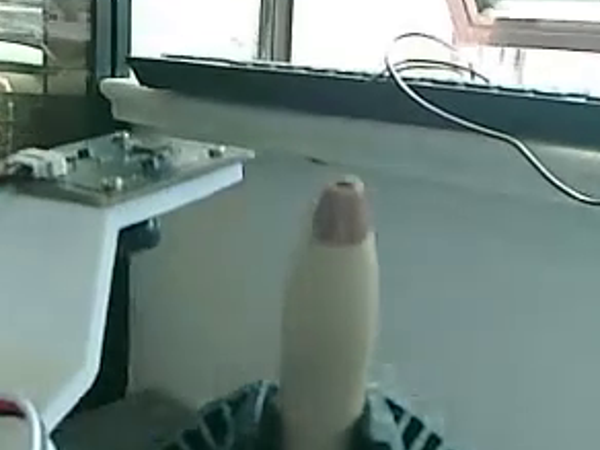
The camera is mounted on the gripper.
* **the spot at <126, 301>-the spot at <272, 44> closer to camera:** The spot at <126, 301>
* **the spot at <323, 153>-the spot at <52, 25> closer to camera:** The spot at <323, 153>
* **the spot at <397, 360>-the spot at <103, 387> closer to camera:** The spot at <397, 360>
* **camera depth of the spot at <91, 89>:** 82.1cm
